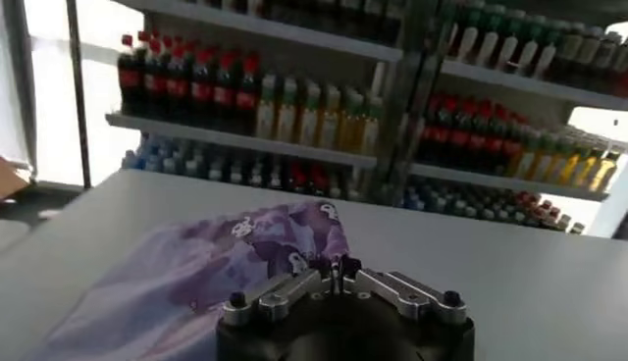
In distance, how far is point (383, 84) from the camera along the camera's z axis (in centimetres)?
121.6

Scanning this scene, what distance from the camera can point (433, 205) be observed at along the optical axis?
1253 mm

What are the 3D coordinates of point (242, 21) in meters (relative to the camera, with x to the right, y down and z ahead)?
(-0.208, -0.482, 0.942)

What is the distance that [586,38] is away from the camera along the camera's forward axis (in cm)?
109.2

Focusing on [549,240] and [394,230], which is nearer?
[394,230]

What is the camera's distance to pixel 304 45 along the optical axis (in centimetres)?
123.2

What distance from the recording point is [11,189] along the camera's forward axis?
4.887 feet

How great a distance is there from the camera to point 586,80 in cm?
116.1

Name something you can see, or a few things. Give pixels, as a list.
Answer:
- T-shirt (226,260)

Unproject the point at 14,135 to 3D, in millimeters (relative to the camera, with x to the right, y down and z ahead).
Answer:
(-1464, -245, 1568)

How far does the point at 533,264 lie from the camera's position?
0.532 meters

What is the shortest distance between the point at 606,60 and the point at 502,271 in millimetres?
1115

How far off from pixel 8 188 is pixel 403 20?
1.838 meters

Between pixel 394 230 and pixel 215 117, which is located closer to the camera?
pixel 394 230

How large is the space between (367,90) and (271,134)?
387 mm

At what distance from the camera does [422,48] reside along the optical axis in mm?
930

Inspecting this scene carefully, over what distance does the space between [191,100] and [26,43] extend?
105.6 centimetres

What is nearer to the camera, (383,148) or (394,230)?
(394,230)
